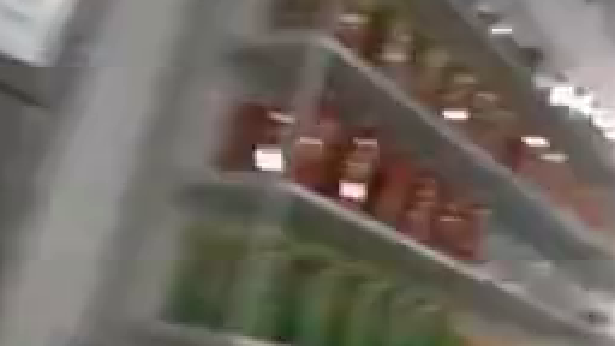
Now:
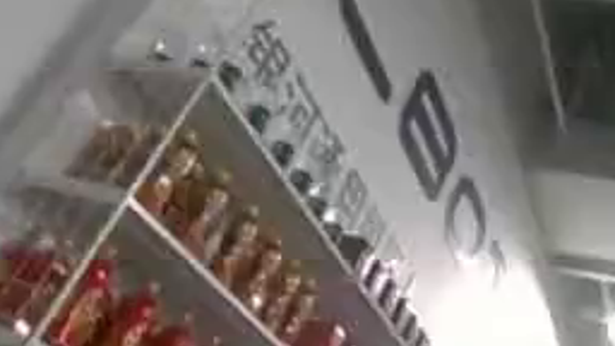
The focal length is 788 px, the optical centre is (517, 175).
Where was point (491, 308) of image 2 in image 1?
out of view
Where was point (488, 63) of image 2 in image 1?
out of view
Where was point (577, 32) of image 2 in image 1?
out of view
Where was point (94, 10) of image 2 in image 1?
out of view
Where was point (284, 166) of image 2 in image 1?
out of view
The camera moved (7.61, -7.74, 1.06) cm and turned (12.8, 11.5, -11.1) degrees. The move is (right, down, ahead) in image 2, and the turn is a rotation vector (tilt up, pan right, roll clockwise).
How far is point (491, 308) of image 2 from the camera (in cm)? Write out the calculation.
Same point in image 1: out of view, so can't triangulate
Depth by eye: about 471.9 cm
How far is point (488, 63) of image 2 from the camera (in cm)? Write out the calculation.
Same point in image 1: out of view, so can't triangulate
Depth by eye: about 398.7 cm
